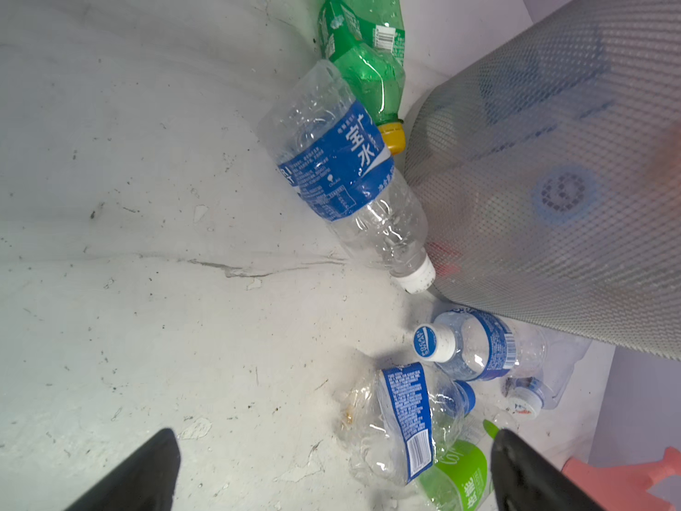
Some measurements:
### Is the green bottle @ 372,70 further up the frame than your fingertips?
yes

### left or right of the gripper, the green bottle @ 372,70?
right

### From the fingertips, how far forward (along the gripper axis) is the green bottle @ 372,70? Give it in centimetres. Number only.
18.7

